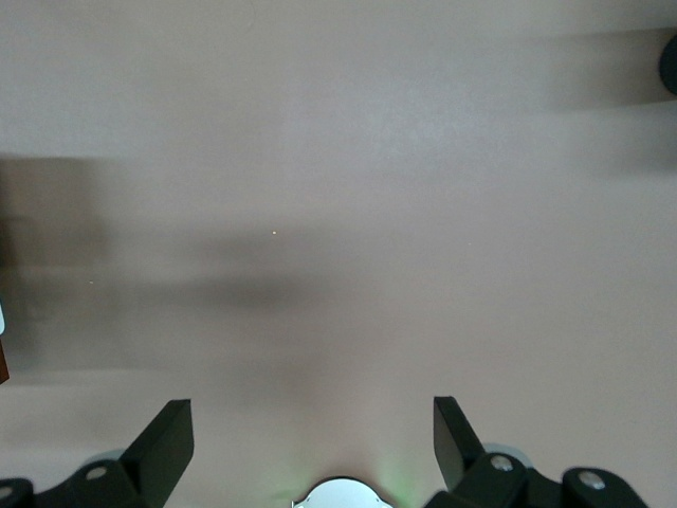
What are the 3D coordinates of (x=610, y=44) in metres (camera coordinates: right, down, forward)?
(0.378, -0.295, 0.568)

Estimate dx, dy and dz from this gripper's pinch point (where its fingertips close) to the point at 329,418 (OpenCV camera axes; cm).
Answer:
(-1.0, 22.5, 54.9)

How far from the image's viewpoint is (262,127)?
1.994ft

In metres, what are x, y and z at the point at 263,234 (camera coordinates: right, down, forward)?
(-0.121, -0.033, 0.644)

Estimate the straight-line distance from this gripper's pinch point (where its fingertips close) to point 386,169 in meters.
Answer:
0.50

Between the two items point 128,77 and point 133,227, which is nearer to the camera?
point 128,77

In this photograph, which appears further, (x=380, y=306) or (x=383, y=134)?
(x=380, y=306)

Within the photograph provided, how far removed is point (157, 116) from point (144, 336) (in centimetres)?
35.8

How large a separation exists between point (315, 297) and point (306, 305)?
0.067ft

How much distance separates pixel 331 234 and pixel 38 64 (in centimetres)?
49.8

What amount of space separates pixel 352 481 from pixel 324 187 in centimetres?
52.3

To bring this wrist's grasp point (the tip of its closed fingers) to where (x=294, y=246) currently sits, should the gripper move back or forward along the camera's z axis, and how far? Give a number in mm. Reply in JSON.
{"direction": "forward", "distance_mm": 483}

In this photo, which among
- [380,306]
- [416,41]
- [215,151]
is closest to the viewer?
[416,41]

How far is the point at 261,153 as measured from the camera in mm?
617

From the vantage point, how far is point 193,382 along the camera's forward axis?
706mm

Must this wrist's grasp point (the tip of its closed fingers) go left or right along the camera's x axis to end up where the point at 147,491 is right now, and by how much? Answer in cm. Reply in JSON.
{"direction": "left", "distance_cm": 4.5}

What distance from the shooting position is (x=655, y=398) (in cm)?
68.6

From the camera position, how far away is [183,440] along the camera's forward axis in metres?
0.14

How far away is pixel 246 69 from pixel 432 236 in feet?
1.22

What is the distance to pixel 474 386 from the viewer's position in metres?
0.69

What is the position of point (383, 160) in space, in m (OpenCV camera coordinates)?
(0.063, -0.143, 0.613)

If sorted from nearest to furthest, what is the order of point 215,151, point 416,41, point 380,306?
point 416,41 < point 215,151 < point 380,306

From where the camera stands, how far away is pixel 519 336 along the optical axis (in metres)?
0.67

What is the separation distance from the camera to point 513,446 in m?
0.71

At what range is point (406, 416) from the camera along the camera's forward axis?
2.323ft

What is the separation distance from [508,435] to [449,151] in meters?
0.50
